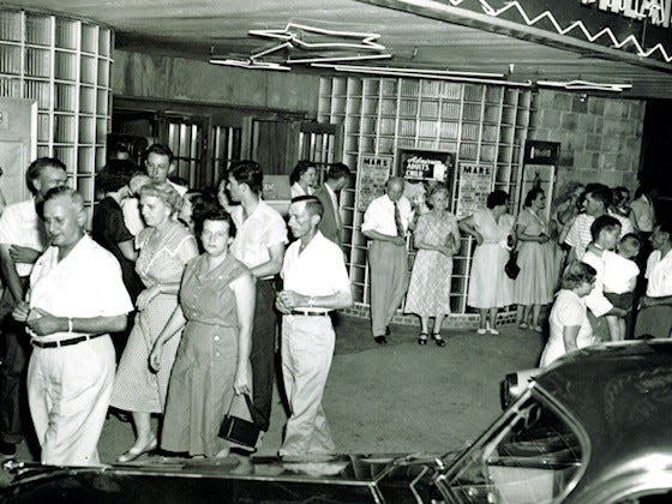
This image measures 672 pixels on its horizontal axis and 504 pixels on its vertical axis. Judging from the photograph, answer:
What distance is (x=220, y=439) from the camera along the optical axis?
533 cm

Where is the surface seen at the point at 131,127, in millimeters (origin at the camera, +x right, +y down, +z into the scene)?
(-2569, -1559, 9962)

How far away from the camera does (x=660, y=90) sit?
10922 millimetres

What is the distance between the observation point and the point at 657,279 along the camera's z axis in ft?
25.0

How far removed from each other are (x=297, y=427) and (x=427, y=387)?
8.87ft

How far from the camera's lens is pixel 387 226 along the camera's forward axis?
9649 mm

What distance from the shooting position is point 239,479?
3.43 meters

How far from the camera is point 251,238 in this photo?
627 centimetres

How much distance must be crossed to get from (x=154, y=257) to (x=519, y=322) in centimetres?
681

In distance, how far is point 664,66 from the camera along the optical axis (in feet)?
25.3

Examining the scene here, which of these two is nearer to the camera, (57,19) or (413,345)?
(57,19)

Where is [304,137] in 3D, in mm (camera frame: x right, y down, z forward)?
(-449, -1617, 11230)

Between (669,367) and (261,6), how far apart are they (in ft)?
12.8

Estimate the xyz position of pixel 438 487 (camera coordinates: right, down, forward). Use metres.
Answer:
(0.42, 0.97, 3.27)

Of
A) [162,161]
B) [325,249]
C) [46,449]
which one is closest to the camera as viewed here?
[46,449]

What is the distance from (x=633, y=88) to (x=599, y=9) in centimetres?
433

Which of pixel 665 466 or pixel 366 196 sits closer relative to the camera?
pixel 665 466

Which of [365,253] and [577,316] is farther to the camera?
[365,253]

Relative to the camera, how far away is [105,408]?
4773 mm

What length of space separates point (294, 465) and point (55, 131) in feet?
14.3

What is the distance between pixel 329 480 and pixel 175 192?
3234 mm

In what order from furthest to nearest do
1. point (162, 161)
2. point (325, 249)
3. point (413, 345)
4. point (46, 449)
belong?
1. point (413, 345)
2. point (162, 161)
3. point (325, 249)
4. point (46, 449)

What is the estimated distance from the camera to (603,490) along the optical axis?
102 inches
